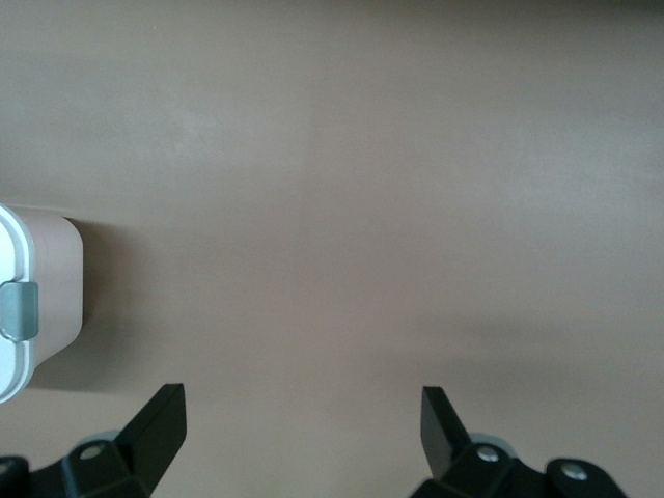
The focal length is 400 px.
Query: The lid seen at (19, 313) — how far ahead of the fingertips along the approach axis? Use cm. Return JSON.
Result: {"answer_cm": 26.4}
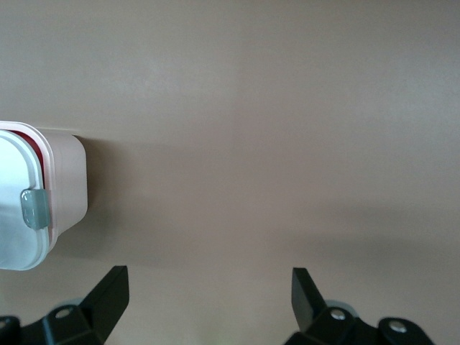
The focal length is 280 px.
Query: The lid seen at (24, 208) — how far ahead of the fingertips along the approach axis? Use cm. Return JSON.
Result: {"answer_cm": 27.3}
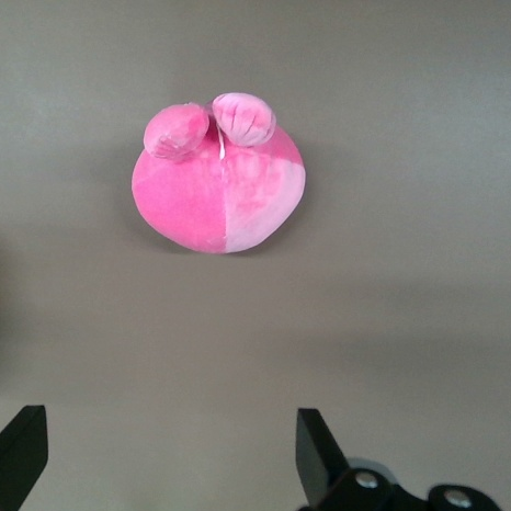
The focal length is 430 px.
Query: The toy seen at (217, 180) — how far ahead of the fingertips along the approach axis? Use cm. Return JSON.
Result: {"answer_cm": 24.3}
